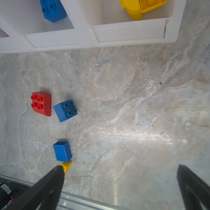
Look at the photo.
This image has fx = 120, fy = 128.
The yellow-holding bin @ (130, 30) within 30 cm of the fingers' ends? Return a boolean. true
